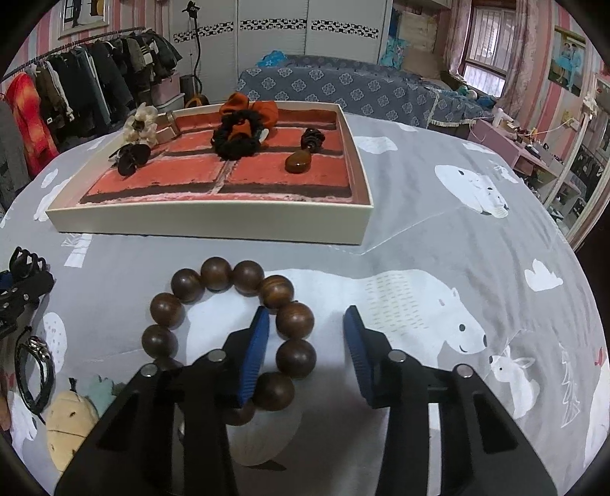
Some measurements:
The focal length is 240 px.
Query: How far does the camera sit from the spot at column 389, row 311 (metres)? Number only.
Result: 0.13
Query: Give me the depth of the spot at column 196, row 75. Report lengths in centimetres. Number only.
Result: 235
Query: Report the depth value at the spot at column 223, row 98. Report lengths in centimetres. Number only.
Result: 273
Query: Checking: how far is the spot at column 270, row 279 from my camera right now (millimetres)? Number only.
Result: 125
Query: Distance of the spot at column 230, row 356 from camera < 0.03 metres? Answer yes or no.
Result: no
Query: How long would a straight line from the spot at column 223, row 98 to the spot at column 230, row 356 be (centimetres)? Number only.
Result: 366
